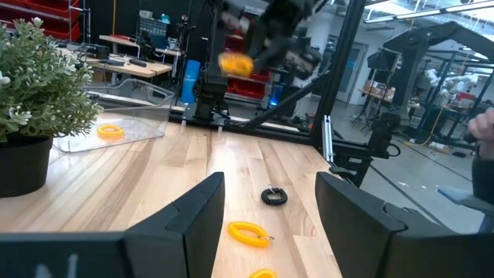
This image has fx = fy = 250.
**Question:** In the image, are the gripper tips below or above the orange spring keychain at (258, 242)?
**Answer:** above

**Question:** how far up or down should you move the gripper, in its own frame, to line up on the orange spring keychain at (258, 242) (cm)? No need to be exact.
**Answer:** 19 down

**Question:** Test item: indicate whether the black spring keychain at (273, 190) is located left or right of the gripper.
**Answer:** right

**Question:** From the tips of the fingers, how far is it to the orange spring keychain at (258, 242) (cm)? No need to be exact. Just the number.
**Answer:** 26

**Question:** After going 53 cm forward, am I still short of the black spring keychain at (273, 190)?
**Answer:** nope

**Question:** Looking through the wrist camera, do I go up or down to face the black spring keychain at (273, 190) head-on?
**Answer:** down

